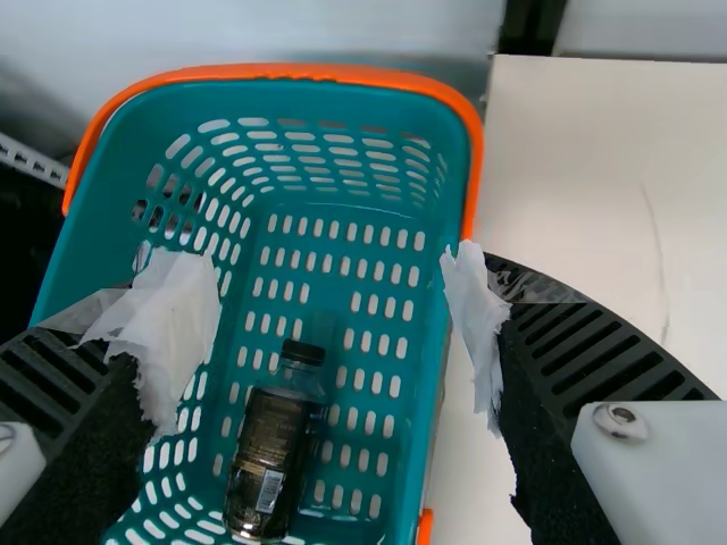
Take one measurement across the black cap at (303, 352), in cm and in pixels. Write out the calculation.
Physical size: about 3.9 cm
Endpoints: (283, 347), (324, 358)
Size in pixels = sqrt((324 - 283)^2 + (358 - 347)^2) = 42 px
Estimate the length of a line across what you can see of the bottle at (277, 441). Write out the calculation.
Physical size: about 6.3 cm
Endpoints: (241, 430), (311, 451)
Size in pixels = sqrt((311 - 241)^2 + (451 - 430)^2) = 73 px
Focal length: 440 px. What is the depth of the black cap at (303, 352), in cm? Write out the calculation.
Depth = focal length * physical size / size in pixels = 440 * 3.9 / 42 = 40.9 cm
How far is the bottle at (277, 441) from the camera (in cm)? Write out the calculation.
Depth = focal length * physical size / size in pixels = 440 * 6.3 / 73 = 38.0 cm
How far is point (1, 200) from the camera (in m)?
0.83
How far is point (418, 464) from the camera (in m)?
0.22
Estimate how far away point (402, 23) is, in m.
0.37
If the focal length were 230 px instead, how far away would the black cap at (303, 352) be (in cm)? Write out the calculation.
Depth = focal length * physical size / size in pixels = 230 * 3.9 / 42 = 21.4 cm
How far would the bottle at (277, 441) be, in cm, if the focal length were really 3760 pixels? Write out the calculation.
Depth = focal length * physical size / size in pixels = 3760 * 6.3 / 73 = 324.5 cm
